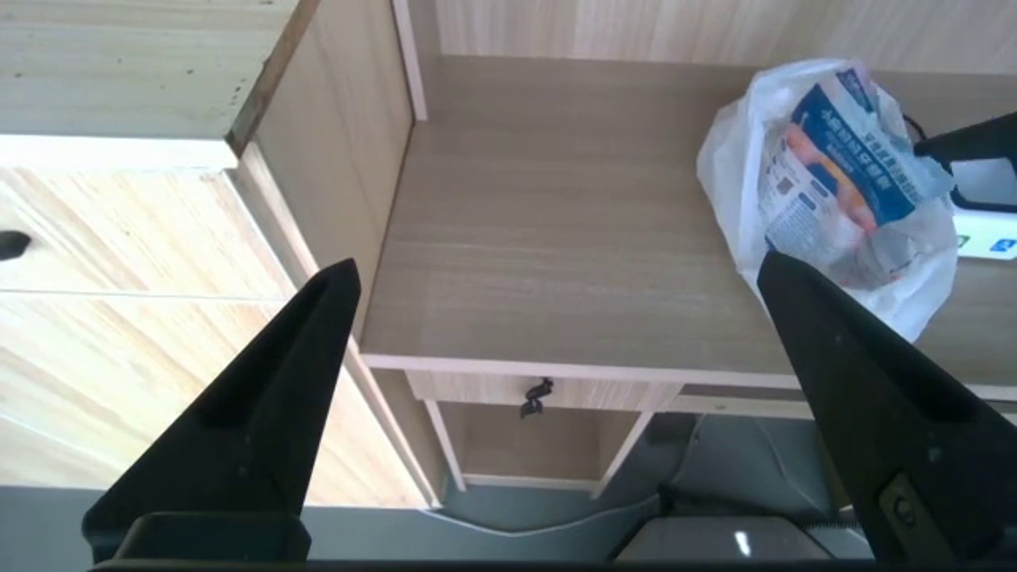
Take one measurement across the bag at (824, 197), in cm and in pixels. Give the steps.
True span ≈ 25.8 cm
Opposite edges: (748, 90), (920, 331)
Span in the image = √((920 − 748)² + (331 − 90)²) = 296 px
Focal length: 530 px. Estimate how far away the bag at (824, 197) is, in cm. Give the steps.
Distance = focal length × true span ÷ span in the image = 530 × 25.8 ÷ 296 = 46.2 cm
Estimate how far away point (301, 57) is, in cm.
32.7
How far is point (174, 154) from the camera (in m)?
0.26
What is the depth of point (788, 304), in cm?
11.6
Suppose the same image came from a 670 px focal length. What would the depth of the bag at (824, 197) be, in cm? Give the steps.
Distance = focal length × true span ÷ span in the image = 670 × 25.8 ÷ 296 = 58.4 cm
